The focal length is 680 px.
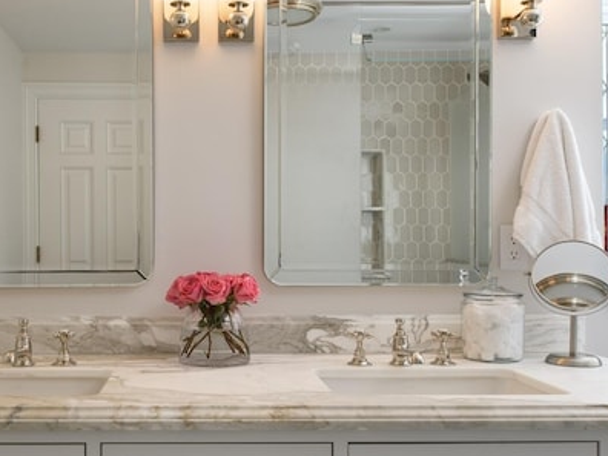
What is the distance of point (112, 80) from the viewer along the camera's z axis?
1760 mm

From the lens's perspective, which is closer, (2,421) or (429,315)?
(2,421)

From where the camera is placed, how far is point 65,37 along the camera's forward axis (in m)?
1.74

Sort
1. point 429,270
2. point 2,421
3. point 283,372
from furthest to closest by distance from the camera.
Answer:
point 429,270, point 283,372, point 2,421

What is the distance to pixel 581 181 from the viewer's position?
73.2 inches

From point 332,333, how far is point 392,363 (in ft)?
0.65

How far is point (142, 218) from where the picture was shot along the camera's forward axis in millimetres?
1767

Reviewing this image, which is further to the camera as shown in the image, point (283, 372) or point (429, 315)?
point (429, 315)

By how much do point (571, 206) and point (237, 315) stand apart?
3.01 feet

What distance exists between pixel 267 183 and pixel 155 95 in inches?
15.1

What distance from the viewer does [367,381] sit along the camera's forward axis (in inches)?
65.7

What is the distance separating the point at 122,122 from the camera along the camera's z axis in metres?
1.76

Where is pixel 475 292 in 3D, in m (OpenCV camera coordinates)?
(0.43, 0.16, 1.79)

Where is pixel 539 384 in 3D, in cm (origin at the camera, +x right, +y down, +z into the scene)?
(51, 34, 156)

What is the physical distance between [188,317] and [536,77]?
3.76 feet

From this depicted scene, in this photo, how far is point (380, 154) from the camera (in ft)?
6.07

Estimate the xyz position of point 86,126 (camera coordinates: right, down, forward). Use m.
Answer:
(-0.57, -0.27, 1.74)

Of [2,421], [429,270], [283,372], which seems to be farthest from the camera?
[429,270]

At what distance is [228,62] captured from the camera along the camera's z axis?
5.96 feet

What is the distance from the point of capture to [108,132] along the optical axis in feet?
5.74

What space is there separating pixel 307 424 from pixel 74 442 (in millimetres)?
433

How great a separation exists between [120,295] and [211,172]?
41cm
